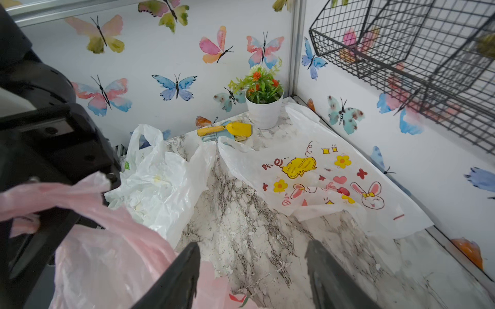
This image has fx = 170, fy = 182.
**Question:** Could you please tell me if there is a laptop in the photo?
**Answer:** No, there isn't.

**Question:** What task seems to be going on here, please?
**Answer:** The gripper seems to be handling or sorting plastic bags.

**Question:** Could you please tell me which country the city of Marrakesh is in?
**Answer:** Marrakesh is in Morocco.

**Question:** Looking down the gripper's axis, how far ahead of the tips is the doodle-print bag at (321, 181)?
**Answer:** 0.267m

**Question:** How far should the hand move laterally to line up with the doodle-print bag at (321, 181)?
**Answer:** 0.163m right

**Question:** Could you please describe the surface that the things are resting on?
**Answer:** A white and grey marble-patterned surface

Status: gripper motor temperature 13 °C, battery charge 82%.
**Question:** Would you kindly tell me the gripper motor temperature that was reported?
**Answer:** 13 °C

